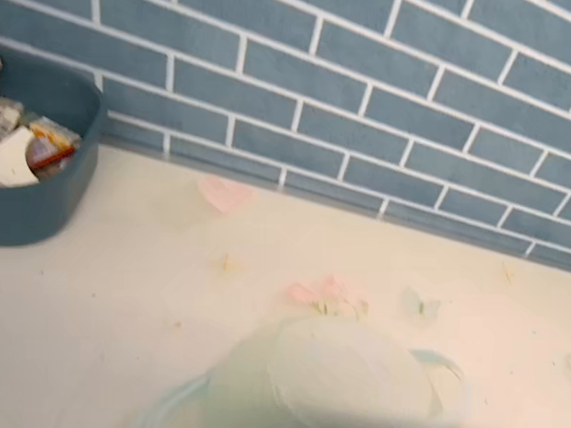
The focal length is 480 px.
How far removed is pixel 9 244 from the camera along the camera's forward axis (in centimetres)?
44.1

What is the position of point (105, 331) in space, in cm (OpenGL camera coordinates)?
(-12.5, -8.4, -40.1)

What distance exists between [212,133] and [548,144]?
381mm

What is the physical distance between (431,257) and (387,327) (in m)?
0.12

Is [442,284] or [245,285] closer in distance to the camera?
[245,285]

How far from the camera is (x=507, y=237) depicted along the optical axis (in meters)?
0.61

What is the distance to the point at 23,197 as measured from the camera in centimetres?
41.4

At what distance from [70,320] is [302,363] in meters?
0.17

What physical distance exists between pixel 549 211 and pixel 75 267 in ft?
1.70

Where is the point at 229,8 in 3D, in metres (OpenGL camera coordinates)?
(-0.042, 0.173, -0.498)

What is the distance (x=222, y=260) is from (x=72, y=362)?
0.457 ft

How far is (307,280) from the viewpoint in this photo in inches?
18.66

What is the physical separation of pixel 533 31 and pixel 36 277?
0.48m

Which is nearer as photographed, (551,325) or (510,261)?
(551,325)

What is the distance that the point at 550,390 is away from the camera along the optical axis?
1.397ft

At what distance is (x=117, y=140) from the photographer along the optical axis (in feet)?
1.86

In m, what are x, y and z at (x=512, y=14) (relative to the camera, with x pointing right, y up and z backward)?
(0.219, 0.180, -0.447)

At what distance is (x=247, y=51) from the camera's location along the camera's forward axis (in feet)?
1.71

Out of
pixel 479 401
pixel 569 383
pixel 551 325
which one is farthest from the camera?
pixel 551 325

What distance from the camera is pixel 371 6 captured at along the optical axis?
471 mm

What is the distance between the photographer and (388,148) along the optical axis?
560 millimetres

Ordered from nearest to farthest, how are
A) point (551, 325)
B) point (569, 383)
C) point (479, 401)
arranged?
point (479, 401) → point (569, 383) → point (551, 325)

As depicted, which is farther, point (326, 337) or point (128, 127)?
point (128, 127)
